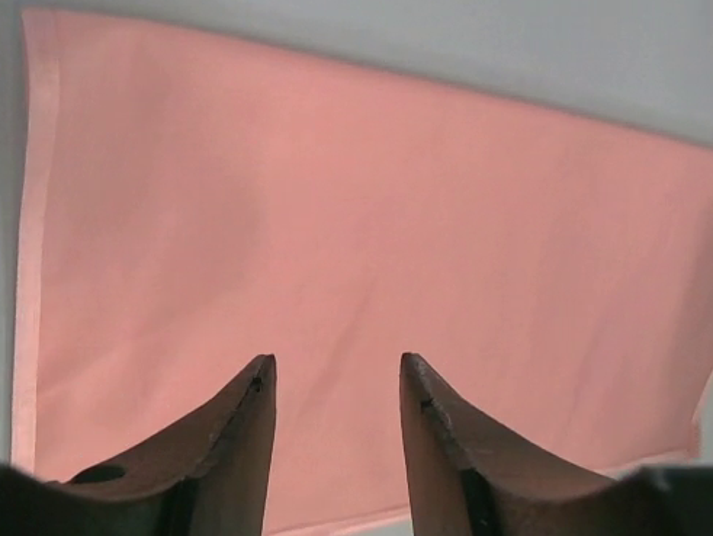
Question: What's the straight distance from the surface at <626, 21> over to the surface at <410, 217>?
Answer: 16.5 cm

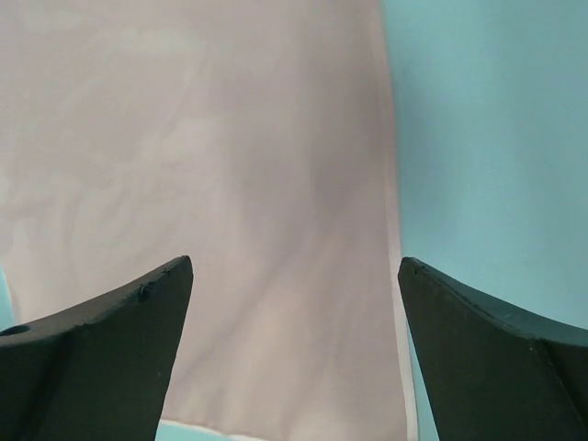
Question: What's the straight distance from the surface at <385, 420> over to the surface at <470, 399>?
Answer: 23.0 cm

